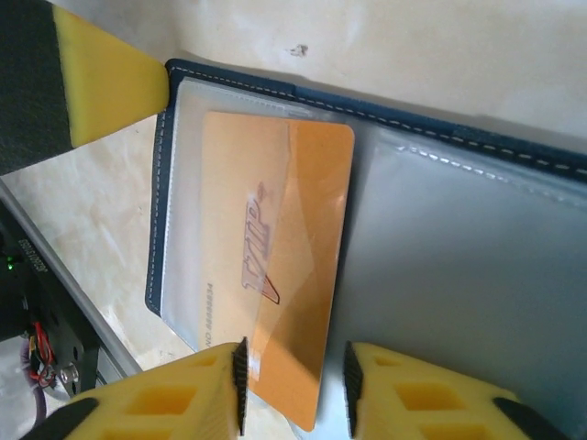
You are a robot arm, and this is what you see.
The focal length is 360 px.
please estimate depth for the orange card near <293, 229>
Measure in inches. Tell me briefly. 3.8 in, roughly.
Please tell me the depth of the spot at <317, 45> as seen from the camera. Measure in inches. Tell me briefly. The depth is 3.7 in.
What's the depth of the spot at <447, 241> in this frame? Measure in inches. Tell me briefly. Maybe 3.1 in.
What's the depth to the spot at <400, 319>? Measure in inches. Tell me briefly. Close to 3.5 in.
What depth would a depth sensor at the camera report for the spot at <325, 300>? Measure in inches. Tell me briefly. That's 3.7 in.
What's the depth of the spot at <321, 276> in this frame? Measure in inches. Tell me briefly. The camera is 3.7 in from the spot at <321, 276>.
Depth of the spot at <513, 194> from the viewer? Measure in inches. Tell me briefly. I'd say 2.8 in.
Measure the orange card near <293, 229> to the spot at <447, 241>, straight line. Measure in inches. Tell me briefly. Best guess: 1.5 in.
